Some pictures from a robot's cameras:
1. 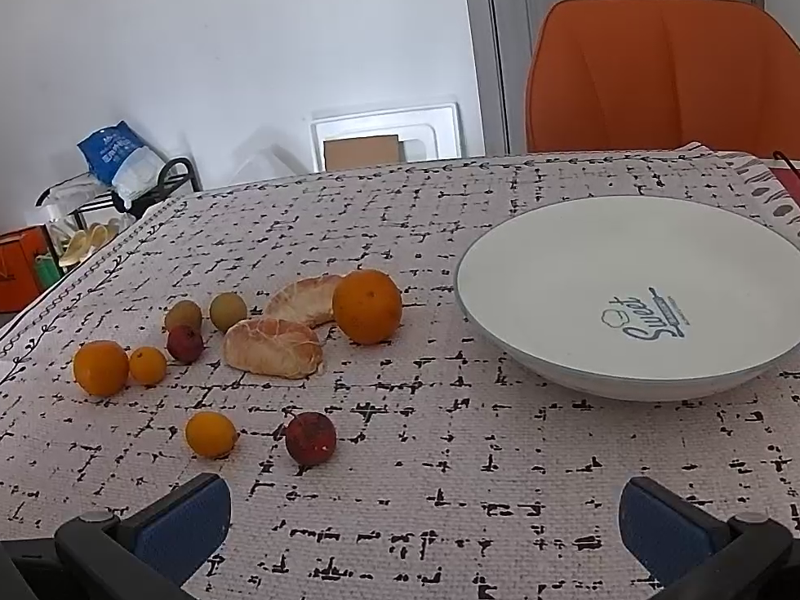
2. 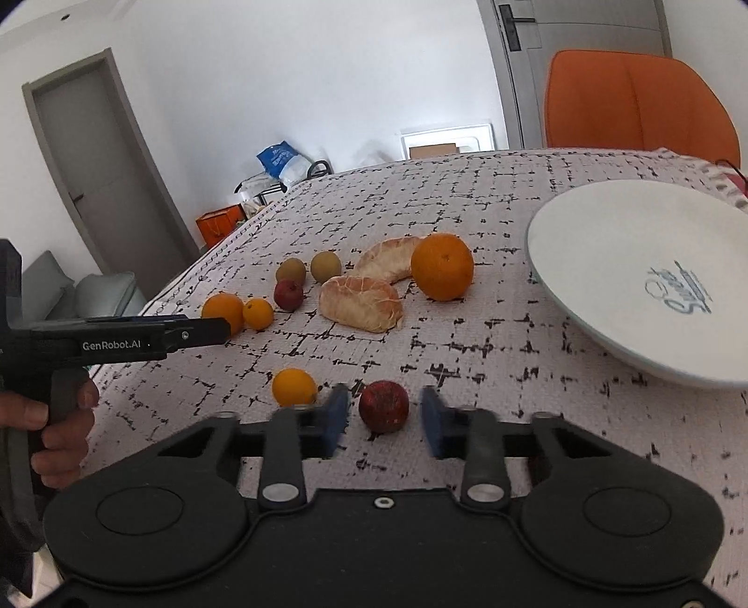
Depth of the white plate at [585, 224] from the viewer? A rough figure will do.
The camera sees the white plate at [585, 224] at a depth of 21 centimeters.
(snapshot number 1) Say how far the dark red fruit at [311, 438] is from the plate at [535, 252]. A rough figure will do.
The actual distance between the dark red fruit at [311, 438] and the plate at [535, 252] is close to 19 centimeters.
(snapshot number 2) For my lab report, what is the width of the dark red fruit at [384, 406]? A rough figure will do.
To fit around the dark red fruit at [384, 406], the fingers should spread 2 centimeters.
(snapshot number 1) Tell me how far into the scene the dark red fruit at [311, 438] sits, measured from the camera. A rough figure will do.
Along the camera's viewing axis, the dark red fruit at [311, 438] is 27 centimeters out.
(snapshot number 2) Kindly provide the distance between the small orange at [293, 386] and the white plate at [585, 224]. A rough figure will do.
The real-world distance between the small orange at [293, 386] and the white plate at [585, 224] is approximately 22 centimeters.
